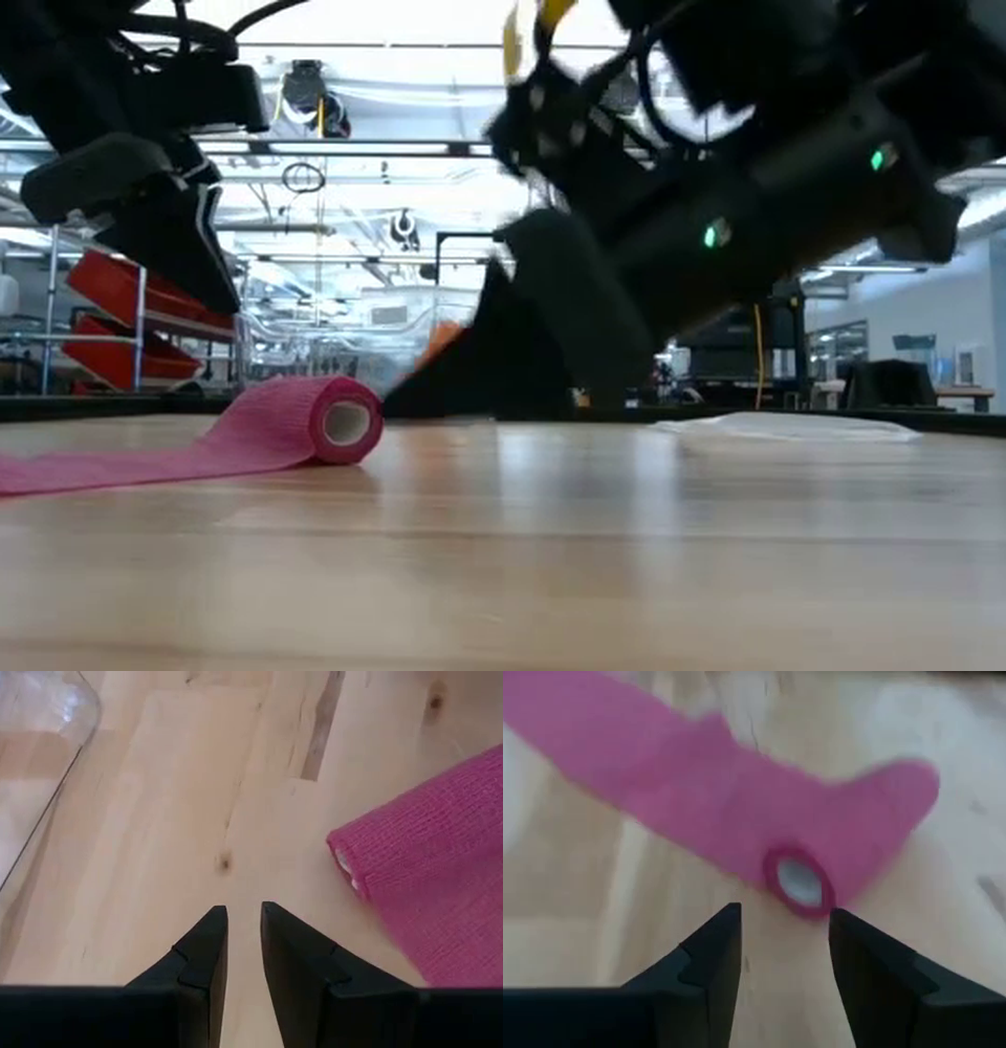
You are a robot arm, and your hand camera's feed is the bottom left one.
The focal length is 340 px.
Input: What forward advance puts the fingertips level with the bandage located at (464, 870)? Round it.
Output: 0.05 m forward.
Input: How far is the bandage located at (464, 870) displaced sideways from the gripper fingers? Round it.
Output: Looks like 0.10 m right.
